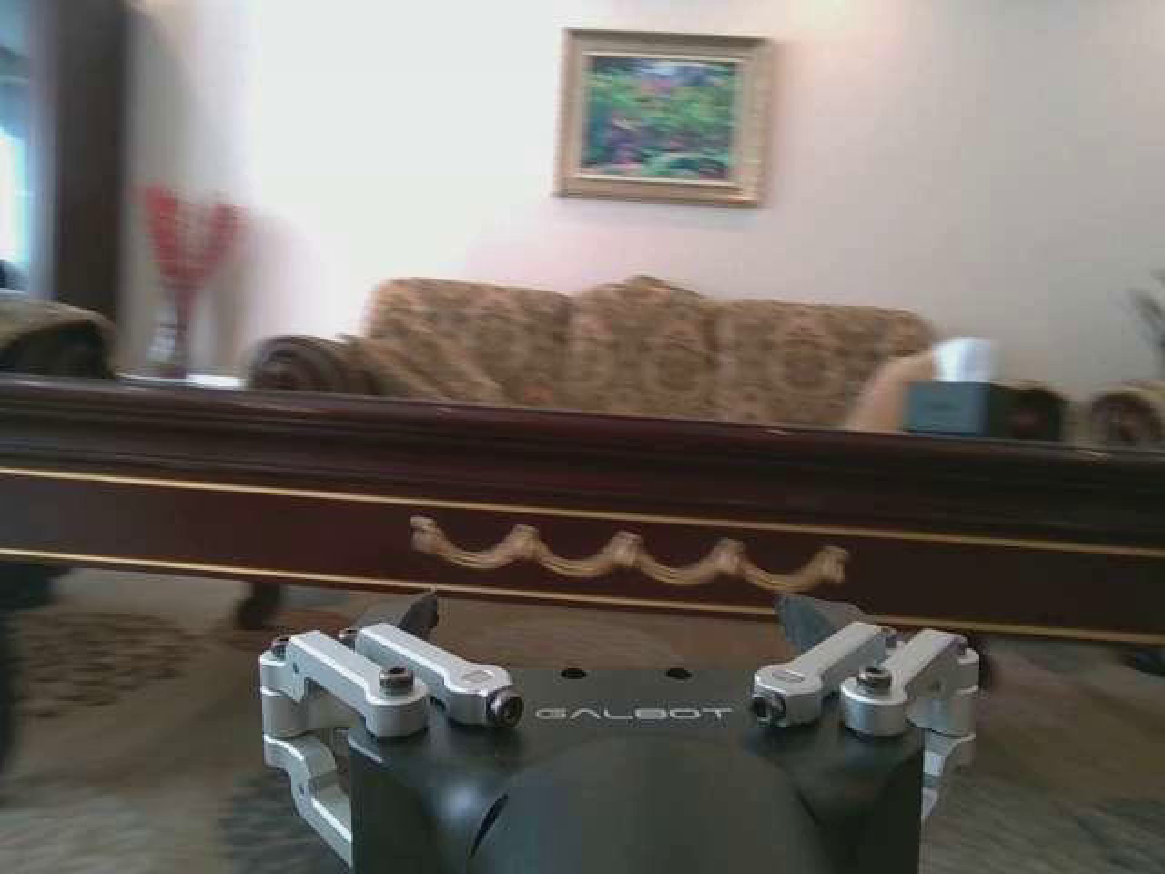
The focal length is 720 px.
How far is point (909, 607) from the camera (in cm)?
75.3
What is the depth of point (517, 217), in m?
2.87
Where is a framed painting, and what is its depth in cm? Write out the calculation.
Location: (665, 110)
Edge pixels: (560, 111), (768, 122)
Size in the image = sqrt((768 - 560)^2 + (122 - 111)^2) = 208 px
Real size ≈ 81.7 cm
Depth = focal length * real size / size in the image = 720 * 81.7 / 208 = 282.8 cm
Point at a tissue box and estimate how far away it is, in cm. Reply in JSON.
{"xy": [940, 408], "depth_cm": 108.5}
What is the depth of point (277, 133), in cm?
290.4
